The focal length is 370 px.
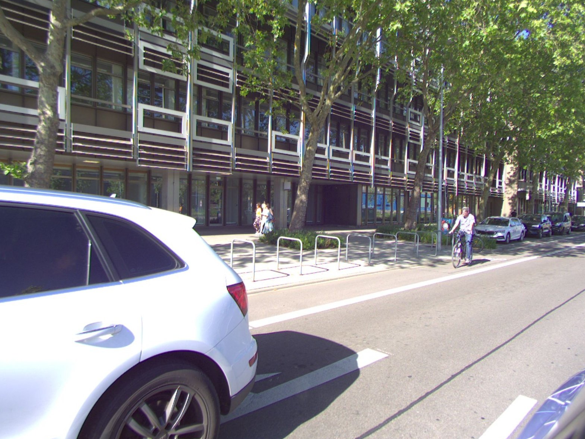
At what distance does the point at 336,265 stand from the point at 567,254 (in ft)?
35.0

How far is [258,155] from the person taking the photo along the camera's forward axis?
67.7ft

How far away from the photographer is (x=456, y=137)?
121 ft

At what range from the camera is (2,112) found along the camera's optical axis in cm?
1144

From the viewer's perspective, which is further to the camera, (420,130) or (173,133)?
(420,130)

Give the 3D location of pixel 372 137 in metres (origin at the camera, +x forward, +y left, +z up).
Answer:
(26.95, -5.67, 5.63)

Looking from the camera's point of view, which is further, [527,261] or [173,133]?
[173,133]

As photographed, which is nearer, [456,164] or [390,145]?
[390,145]

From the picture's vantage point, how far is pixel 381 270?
34.3ft

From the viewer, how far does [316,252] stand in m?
13.1

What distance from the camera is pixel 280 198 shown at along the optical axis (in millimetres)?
22643

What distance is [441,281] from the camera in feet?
28.4

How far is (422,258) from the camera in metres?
12.9

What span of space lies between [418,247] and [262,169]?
8.47m

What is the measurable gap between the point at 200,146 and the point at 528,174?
48.2m

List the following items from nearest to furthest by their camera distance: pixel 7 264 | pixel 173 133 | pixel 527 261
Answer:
pixel 7 264, pixel 527 261, pixel 173 133

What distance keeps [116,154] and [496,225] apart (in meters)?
20.1

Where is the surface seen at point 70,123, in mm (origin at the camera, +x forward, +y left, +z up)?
(12966, 8175, 3411)

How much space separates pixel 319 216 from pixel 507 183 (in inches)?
1202

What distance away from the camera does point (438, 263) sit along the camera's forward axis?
12293 millimetres

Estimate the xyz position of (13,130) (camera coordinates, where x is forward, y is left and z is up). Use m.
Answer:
(12.48, 10.00, 3.07)

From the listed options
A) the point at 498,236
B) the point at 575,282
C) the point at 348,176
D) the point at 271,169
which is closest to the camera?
the point at 575,282

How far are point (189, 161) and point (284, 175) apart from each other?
25.1 feet
